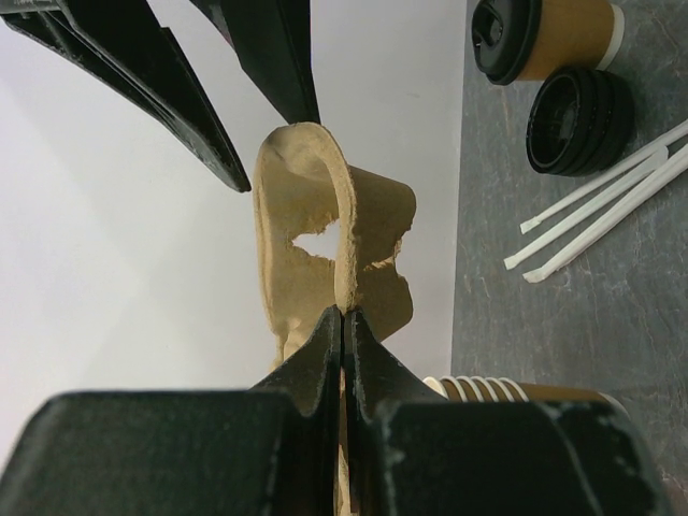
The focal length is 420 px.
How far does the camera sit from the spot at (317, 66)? 69.3cm
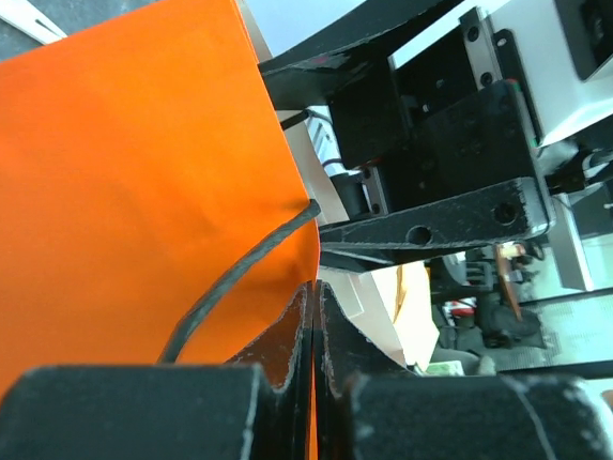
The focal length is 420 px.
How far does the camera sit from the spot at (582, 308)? 415.5cm
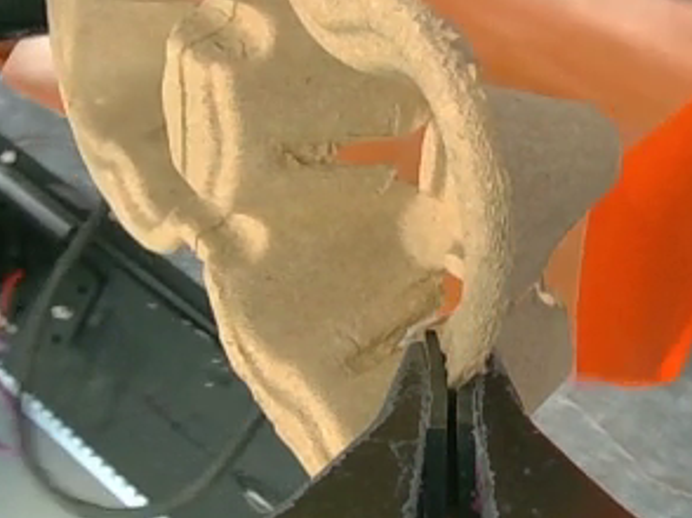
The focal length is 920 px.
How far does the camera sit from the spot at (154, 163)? 24.1cm
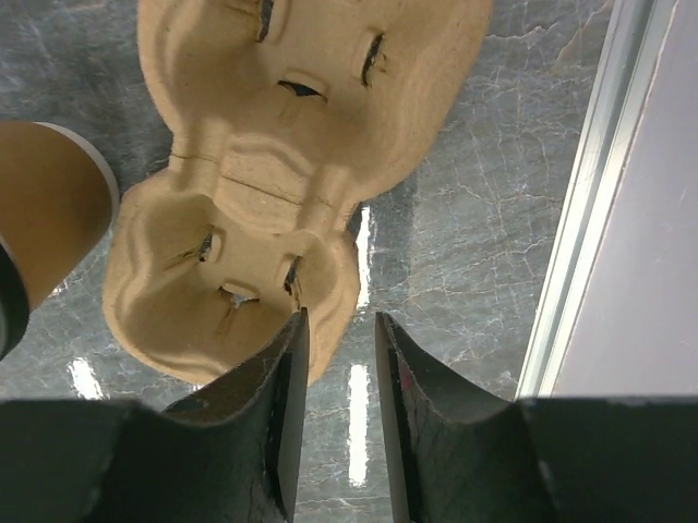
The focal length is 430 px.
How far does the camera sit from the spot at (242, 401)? 7.5cm
